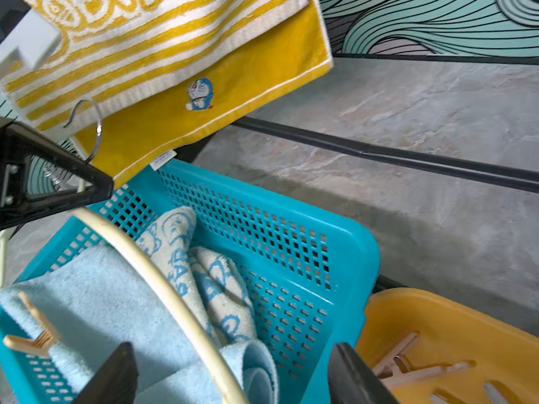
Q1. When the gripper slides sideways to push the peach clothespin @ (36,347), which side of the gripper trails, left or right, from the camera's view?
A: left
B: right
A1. B

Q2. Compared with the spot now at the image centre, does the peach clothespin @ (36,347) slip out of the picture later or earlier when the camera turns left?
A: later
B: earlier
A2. A

